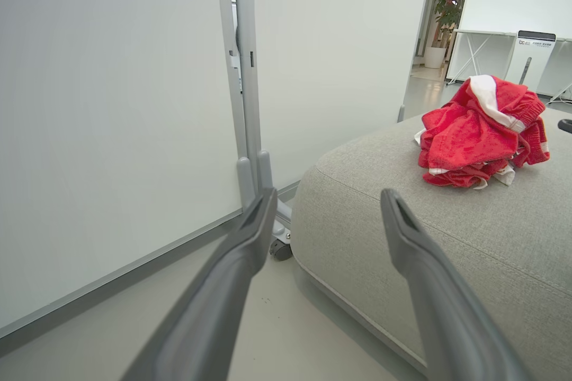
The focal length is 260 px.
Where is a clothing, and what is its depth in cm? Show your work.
Pixel: (482, 136)
Endpoints: (476, 76), (486, 185)
Size in the image = √((486 − 476)² + (185 − 76)²) = 109 px
Physical size ≈ 16.2 cm
Distance from the camera = focal length × physical size ÷ size in the image = 260 × 16.2 ÷ 109 = 38.6 cm
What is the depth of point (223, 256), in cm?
7.3
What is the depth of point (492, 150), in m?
0.344
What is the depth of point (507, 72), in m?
2.730
